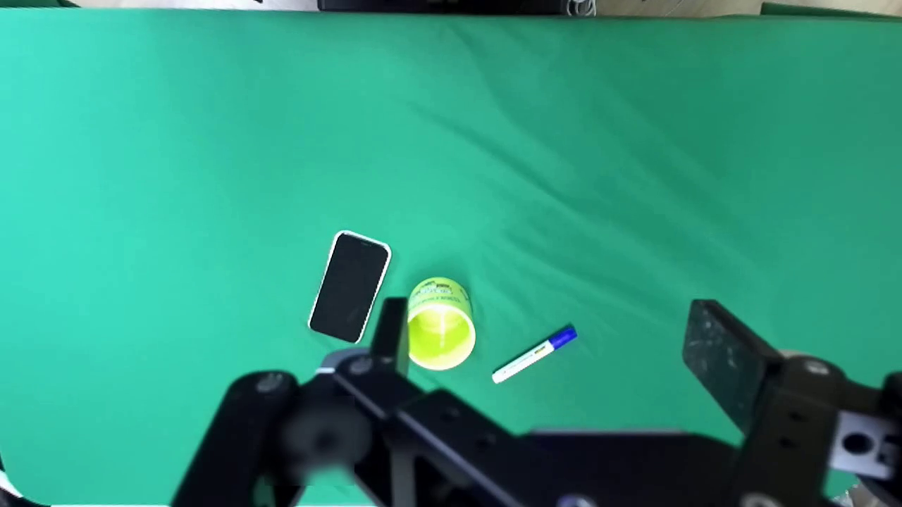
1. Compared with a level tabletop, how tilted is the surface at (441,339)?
Approximately 55 deg
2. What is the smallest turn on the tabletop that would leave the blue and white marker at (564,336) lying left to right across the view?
Approximately 36 deg
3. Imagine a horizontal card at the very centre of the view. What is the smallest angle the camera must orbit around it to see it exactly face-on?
Approximately 18 deg
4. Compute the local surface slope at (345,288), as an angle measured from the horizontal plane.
Approximately 1 deg
